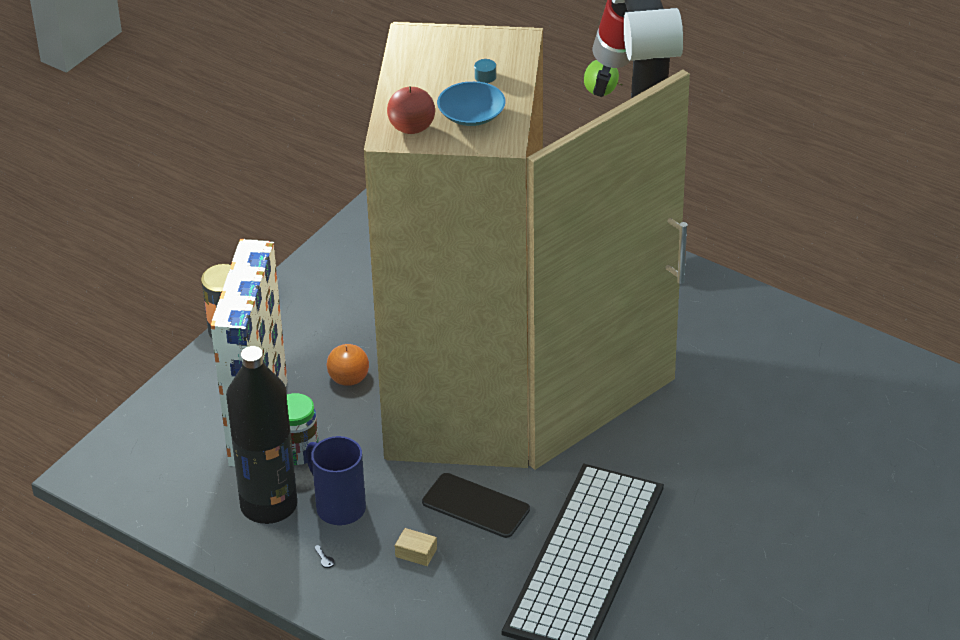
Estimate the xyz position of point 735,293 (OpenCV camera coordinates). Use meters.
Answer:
(0.426, -0.044, 3.984)

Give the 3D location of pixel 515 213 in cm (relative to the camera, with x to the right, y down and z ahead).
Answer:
(5.0, -14.9, 335.1)

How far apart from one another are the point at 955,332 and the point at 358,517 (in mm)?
1864

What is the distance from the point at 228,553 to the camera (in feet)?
11.715

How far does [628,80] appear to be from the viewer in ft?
18.730

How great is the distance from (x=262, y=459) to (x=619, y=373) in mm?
582

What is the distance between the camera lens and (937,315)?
5.068 m

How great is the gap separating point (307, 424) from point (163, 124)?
6.932 ft

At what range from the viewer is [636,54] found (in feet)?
11.837

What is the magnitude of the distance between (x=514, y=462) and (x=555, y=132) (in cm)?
199.3

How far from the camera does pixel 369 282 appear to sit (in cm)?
402.2

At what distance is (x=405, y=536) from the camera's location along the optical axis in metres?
3.552

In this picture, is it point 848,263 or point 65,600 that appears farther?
point 848,263

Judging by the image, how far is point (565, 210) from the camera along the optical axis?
3.389 meters

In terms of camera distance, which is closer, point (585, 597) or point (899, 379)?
point (585, 597)

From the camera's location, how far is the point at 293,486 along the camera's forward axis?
11.825 ft

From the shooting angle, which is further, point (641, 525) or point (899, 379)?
point (899, 379)
